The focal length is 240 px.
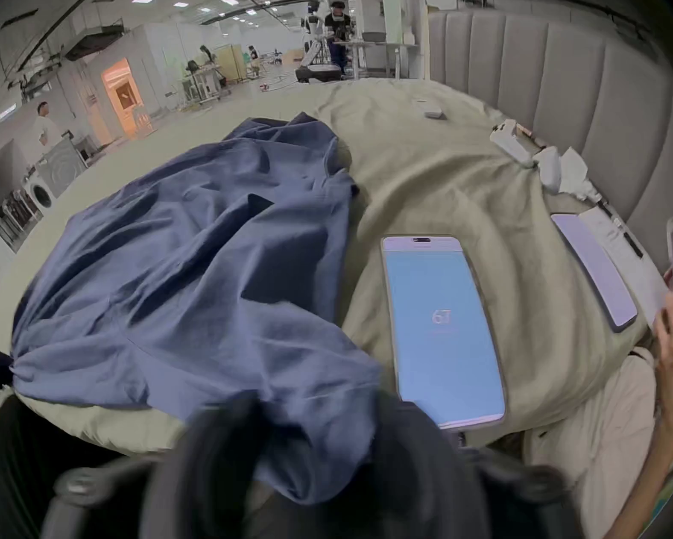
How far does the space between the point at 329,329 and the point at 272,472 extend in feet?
0.240

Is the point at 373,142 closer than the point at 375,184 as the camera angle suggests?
No

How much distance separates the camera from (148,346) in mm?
126

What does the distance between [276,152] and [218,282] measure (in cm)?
19.6

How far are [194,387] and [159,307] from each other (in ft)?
0.260

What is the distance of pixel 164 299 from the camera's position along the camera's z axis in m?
0.157

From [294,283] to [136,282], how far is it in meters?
0.143

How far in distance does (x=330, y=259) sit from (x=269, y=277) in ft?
0.150

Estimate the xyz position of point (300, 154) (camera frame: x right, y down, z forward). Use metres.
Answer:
(-0.040, -0.136, 0.265)

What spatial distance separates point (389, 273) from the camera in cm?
17.0

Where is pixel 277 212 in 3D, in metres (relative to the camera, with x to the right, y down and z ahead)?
(-0.042, -0.042, 0.169)

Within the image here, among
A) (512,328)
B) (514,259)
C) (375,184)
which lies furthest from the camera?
(375,184)

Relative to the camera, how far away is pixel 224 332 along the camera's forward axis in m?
0.132

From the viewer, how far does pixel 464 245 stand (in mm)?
188

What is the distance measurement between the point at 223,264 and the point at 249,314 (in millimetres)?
43

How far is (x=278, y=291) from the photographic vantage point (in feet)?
0.473

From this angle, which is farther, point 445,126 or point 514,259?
point 445,126

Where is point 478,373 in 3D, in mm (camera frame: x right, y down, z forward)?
(86, 59, 121)

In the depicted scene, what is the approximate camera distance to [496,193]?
0.223 metres

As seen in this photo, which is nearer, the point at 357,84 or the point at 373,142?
the point at 373,142

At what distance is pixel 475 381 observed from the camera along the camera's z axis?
0.119 metres

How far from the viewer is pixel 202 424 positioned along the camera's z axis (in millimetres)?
63

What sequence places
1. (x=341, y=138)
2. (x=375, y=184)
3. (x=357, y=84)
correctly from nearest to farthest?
1. (x=375, y=184)
2. (x=341, y=138)
3. (x=357, y=84)
